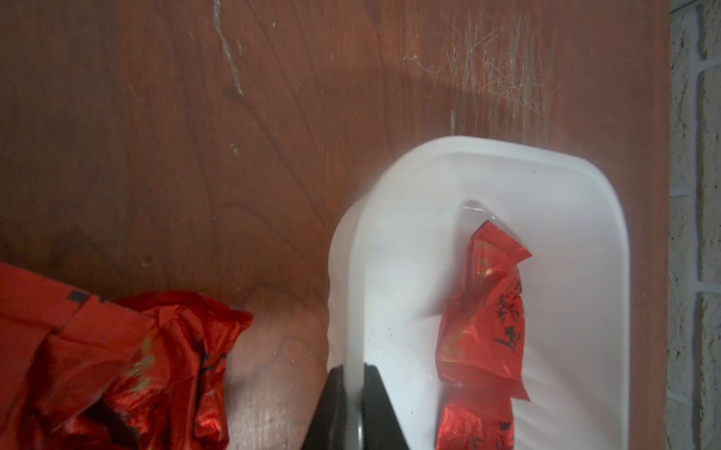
what depth is point column 224, row 275 at -> 12.4cm.
What distance separates point column 430, row 396 from the camera? -> 16.7cm.
Is point column 314, row 21 at less than 6cm from the camera? Return a boolean. -> False
Find the distance between point column 108, row 192 and the camera. -> 10.8cm.
For my depth test, please say which of point column 116, row 251 and point column 488, row 62 is the farther object. -> Point column 488, row 62.
